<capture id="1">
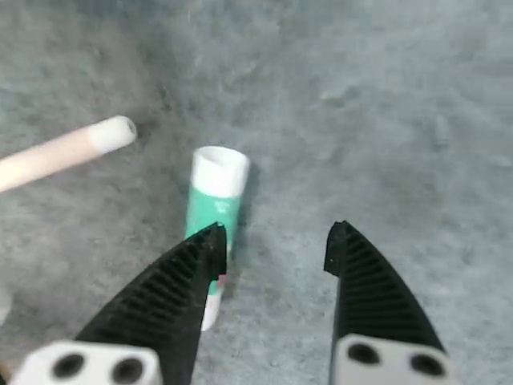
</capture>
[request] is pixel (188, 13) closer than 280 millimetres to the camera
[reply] Yes
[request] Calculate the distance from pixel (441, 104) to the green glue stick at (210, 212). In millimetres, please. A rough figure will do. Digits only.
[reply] 94
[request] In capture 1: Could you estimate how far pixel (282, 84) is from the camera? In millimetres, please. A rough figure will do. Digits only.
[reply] 132
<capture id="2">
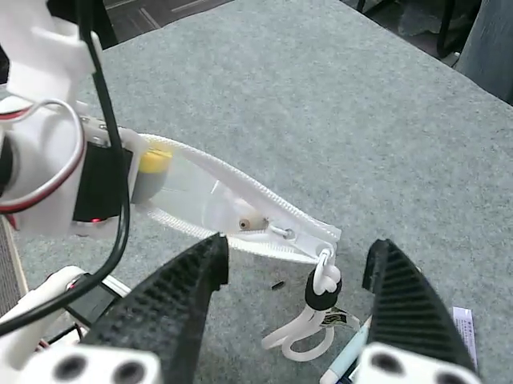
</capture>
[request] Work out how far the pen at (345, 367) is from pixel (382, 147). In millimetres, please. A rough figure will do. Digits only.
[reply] 229
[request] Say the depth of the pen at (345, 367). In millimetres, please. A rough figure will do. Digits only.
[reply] 290
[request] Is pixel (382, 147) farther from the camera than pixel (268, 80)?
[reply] No
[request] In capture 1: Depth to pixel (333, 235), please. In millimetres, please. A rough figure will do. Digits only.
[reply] 117
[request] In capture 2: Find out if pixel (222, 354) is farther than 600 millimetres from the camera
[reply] No
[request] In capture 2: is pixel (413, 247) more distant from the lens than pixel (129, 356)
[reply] Yes
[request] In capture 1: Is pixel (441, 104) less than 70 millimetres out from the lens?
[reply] No
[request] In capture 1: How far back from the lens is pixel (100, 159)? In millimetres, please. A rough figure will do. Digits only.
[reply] 146
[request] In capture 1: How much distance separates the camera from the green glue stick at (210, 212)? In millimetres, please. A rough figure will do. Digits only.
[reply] 137
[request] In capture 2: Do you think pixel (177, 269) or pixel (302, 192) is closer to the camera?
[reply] pixel (177, 269)
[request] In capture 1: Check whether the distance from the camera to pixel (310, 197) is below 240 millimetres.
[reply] Yes
